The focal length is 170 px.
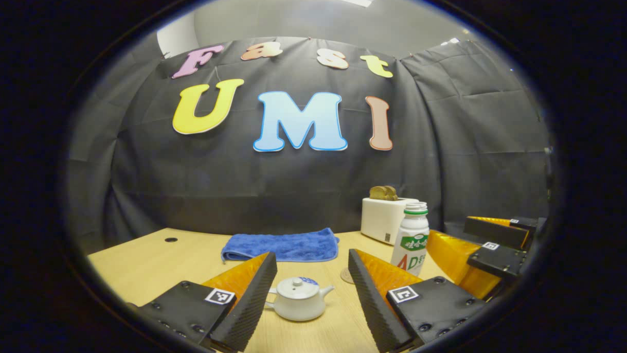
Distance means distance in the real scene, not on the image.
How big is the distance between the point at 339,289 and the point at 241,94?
0.711 meters

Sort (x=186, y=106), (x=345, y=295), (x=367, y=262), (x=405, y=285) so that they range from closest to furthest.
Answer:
1. (x=405, y=285)
2. (x=367, y=262)
3. (x=345, y=295)
4. (x=186, y=106)

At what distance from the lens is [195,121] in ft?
1.549

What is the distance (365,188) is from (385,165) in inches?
4.99

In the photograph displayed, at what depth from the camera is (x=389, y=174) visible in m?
0.594

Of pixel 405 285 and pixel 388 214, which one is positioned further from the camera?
pixel 388 214

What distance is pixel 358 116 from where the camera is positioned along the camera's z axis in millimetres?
573

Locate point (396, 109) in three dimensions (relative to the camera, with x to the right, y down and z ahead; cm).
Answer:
(35.3, -32.5, 59.1)

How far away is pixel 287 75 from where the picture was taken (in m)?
0.533

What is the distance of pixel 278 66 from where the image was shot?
0.524 meters

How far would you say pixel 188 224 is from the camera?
0.508m

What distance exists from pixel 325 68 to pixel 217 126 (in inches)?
19.74

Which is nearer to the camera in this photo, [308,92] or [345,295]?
[345,295]

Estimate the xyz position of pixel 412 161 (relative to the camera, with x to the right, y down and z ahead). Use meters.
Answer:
(0.406, -0.072, 0.598)

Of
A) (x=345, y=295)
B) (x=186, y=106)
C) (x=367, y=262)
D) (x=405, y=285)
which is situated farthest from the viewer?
(x=186, y=106)

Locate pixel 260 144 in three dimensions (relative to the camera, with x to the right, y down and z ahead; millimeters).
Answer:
(-180, -125, 537)

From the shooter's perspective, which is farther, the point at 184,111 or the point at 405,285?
the point at 184,111

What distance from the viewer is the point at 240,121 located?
0.517 meters

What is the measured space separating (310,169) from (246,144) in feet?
0.797

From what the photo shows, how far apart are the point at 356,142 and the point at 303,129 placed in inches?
7.73

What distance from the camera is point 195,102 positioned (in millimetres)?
457

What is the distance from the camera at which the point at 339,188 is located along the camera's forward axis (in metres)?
0.580

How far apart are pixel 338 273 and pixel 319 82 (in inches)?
27.44
